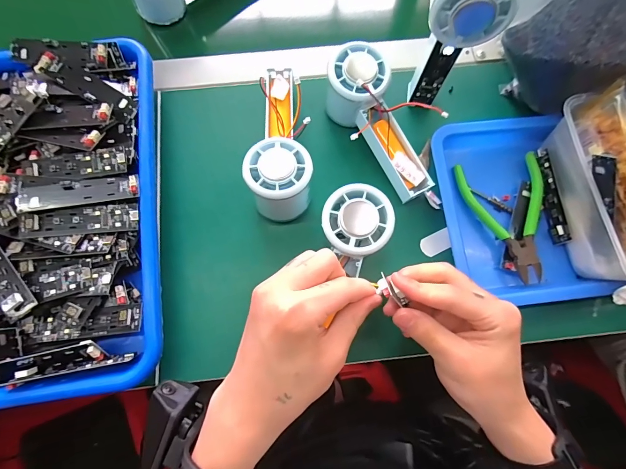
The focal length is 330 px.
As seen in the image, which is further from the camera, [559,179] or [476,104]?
[476,104]

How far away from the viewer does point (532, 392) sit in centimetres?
28.3

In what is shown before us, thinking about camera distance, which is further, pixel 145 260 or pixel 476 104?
pixel 476 104

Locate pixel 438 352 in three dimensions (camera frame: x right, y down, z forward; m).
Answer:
(0.088, 0.083, 0.232)

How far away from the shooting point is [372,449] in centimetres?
39.4

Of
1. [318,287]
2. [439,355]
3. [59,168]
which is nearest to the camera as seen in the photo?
[318,287]

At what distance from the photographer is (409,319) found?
0.234 metres

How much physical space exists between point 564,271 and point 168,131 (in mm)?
417

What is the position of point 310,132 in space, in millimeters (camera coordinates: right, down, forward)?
(-3, -109, 354)

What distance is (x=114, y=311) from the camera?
0.898 feet

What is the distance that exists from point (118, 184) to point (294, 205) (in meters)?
0.156

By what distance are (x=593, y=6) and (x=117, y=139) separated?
0.433 meters

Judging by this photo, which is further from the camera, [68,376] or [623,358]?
[623,358]

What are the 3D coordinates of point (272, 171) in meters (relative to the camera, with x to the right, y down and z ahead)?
(-0.034, -0.053, 0.274)

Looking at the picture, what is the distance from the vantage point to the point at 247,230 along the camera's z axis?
324mm

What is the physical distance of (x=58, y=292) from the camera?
0.887 ft

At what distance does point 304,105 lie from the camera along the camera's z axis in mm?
354

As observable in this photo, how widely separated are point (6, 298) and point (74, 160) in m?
0.126

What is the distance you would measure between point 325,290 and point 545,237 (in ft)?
0.799

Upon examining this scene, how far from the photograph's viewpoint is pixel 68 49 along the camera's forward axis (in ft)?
1.061

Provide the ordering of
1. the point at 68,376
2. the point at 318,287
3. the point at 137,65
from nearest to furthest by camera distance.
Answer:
the point at 318,287, the point at 68,376, the point at 137,65

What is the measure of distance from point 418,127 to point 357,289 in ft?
0.748

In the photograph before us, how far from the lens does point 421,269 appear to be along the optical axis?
0.832 ft
